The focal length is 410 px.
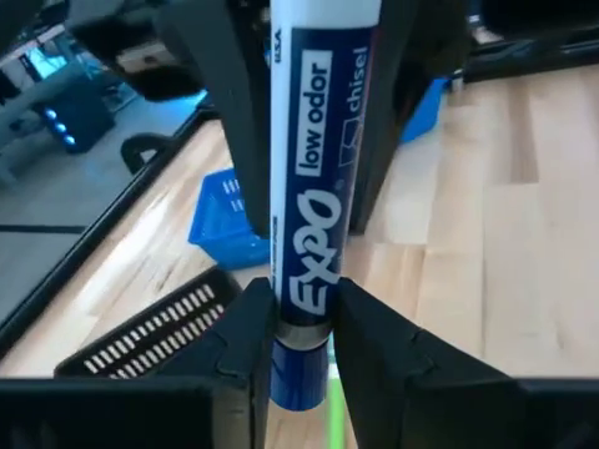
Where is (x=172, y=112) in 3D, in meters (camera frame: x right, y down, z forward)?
(-1.101, -0.968, 3.433)

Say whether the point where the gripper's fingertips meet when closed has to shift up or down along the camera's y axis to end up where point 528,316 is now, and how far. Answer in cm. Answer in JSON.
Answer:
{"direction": "down", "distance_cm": 4.2}

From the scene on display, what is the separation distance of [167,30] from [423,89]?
88 millimetres

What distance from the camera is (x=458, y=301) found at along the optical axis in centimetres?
30.8

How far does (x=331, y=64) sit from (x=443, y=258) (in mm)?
304

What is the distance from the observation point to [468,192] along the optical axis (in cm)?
39.2

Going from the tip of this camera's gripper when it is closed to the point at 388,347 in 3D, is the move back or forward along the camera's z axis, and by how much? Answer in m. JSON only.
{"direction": "back", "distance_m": 0.040}

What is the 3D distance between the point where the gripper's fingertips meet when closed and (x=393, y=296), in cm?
23.2

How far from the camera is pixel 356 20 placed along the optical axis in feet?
0.207

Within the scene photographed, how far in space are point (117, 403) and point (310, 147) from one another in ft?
0.167

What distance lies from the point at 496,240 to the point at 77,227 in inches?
101.57

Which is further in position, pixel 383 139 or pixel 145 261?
pixel 145 261

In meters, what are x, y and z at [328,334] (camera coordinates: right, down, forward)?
(0.007, 0.027, 0.099)

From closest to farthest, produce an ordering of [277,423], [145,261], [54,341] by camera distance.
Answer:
[277,423] < [54,341] < [145,261]

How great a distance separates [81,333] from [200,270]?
13.7 centimetres

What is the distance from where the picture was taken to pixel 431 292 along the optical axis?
12.60 inches

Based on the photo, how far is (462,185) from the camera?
0.404 meters

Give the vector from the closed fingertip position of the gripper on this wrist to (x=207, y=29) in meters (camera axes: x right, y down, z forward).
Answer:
(-0.029, -0.080, 0.012)

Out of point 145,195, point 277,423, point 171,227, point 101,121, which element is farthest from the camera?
point 101,121

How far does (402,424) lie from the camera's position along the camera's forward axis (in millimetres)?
63

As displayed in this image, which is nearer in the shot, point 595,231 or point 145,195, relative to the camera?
point 595,231

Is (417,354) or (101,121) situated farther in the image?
(101,121)

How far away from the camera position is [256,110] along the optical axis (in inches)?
4.86

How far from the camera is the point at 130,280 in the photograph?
438 mm

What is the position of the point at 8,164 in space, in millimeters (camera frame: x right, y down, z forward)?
(-2763, -576, 3600)

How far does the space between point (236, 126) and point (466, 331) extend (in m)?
0.238

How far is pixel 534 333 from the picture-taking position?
274 millimetres
